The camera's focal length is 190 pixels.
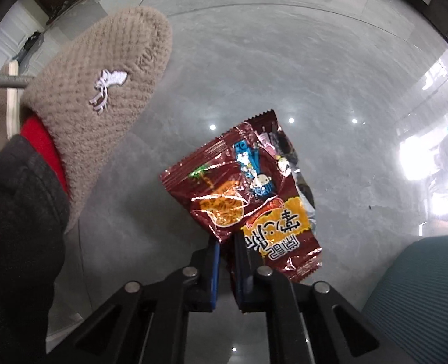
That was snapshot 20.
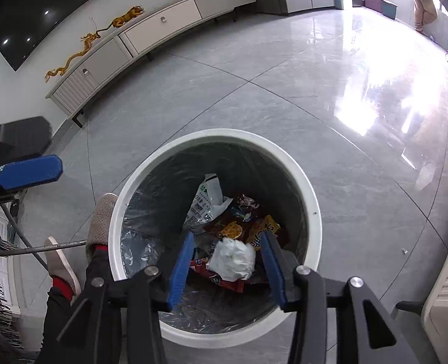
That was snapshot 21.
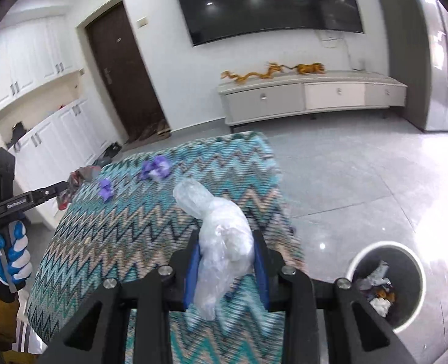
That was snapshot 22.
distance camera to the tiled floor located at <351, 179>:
82.1 cm.
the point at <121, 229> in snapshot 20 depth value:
14.7 cm.
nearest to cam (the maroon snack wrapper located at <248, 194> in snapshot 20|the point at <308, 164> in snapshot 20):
The maroon snack wrapper located at <248, 194> in snapshot 20.
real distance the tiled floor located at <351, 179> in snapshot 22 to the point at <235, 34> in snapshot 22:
129.6 cm.
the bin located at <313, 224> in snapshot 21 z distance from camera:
14.0 cm.
